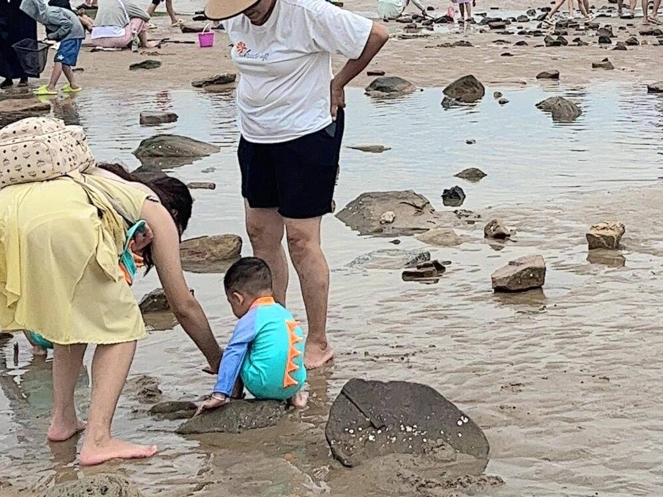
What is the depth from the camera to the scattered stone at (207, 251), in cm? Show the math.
Edges: (180, 253), (241, 253)
Real span across the view ~ 36.6 cm
Span in the image = 241 - 180 = 61 px
Focal length ~ 1570 px
Distance from the camera = focal length * real span / span in the image = 1570 * 36.6 / 61 = 942.0 cm
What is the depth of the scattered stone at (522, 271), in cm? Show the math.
Edges: (490, 280), (546, 269)
Real span across the view ~ 30.8 cm
Span in the image = sqrt((546 - 490)**2 + (280 - 269)**2) = 57 px
Distance from the camera = focal length * real span / span in the image = 1570 * 30.8 / 57 = 848.4 cm
